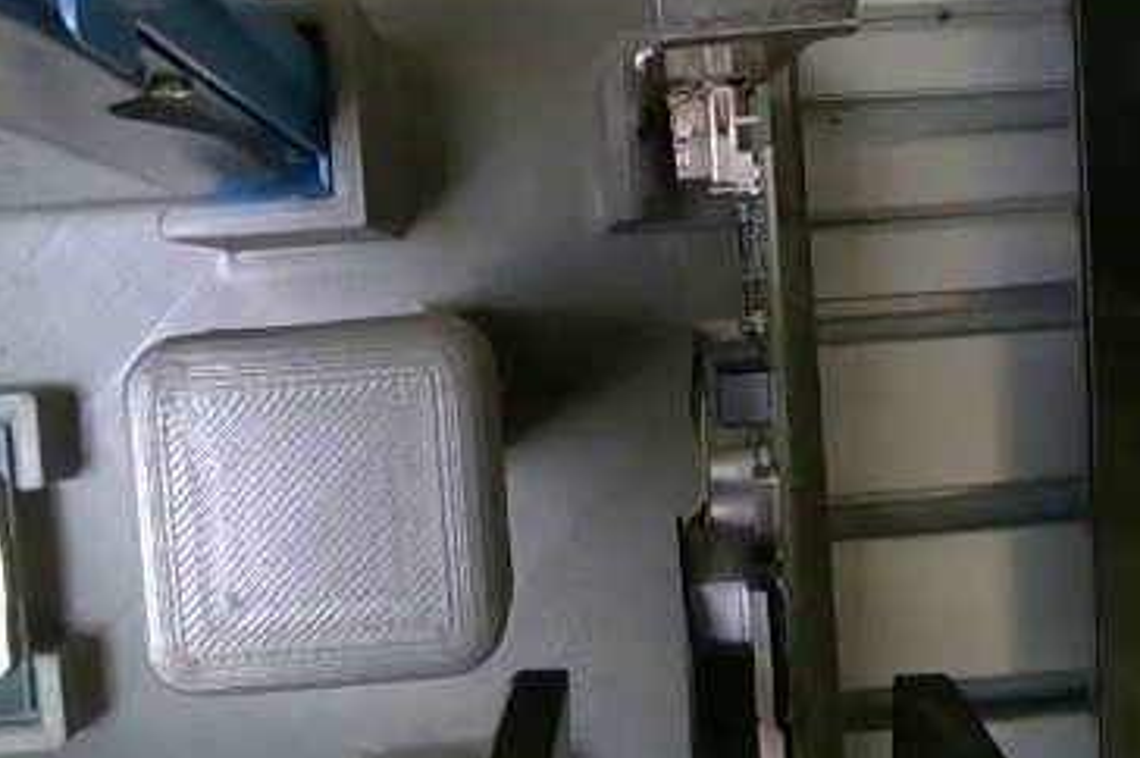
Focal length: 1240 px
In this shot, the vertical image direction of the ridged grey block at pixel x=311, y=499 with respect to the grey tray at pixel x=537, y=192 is down.
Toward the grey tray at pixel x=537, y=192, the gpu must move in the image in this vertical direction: up.
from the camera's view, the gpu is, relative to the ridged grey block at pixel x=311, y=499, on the right.
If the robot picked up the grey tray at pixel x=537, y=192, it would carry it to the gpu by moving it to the right in the frame.
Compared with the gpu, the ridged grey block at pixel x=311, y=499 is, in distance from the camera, closer.
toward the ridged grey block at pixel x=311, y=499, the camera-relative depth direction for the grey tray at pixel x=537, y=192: closer
